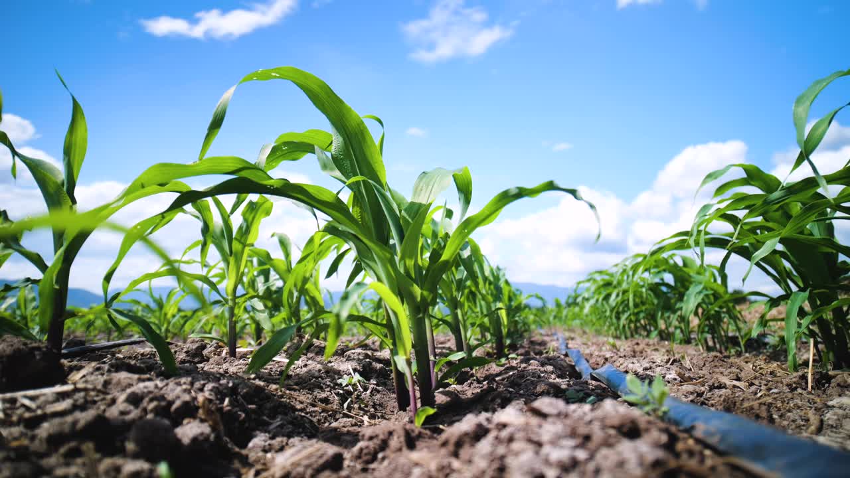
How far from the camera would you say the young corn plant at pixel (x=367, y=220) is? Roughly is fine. 0.70 meters
